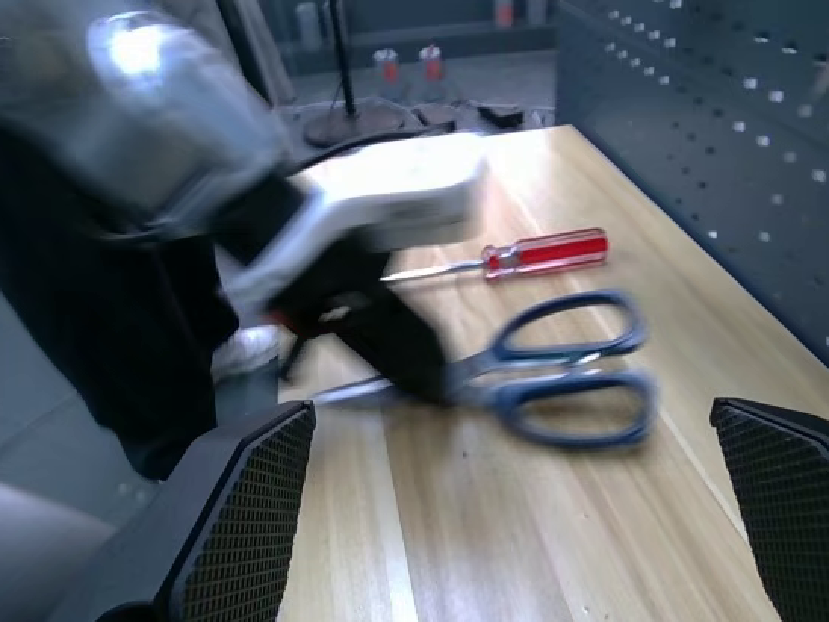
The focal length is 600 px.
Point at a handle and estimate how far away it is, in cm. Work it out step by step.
Position in the image: (518, 394)
Opposite edges: (498, 414), (654, 409)
Apparent span = √((654 - 498)² + (414 - 409)²) = 156 px
Real span ≈ 7.7 cm
Depth = focal length · real span / apparent span = 600 · 7.7 / 156 = 29.6 cm
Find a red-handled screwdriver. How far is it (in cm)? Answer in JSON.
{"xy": [581, 248], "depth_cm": 39.9}
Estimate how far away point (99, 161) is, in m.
0.22
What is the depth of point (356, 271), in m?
0.25
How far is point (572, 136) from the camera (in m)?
0.58
